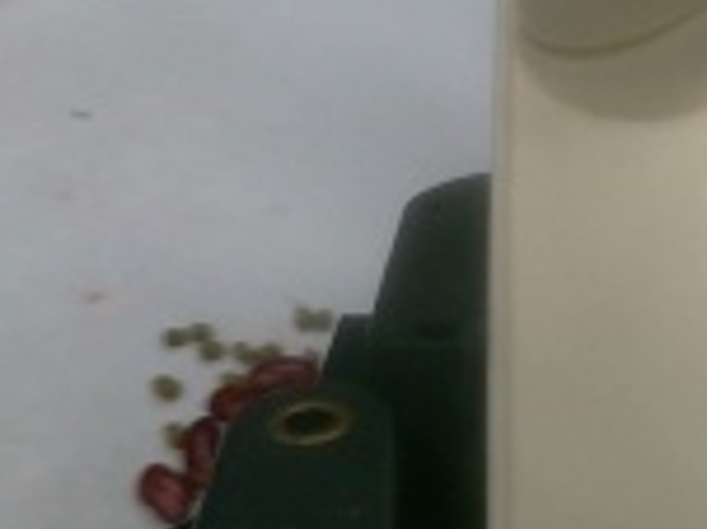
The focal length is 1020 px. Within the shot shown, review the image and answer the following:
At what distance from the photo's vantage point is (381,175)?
26.7 centimetres

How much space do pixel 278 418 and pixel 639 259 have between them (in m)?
0.033

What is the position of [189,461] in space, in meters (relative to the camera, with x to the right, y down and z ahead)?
(-0.031, 0.039, 0.214)

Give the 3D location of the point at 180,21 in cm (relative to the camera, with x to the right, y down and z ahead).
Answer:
(-4.9, -7.2, 31.0)

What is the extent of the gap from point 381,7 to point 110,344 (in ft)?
0.454

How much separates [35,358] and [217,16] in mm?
125

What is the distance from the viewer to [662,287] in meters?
0.083

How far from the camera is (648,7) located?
0.089 meters

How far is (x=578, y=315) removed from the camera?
0.273 feet

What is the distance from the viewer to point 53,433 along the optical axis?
222mm

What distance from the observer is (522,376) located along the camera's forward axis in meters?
0.081

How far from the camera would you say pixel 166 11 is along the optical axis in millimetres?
314

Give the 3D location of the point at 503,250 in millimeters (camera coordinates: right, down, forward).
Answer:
(13, -1, 88)

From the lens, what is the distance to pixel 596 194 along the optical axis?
0.090 meters

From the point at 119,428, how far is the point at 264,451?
156 mm

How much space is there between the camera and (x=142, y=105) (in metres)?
0.286

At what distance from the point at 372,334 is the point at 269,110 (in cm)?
20.7
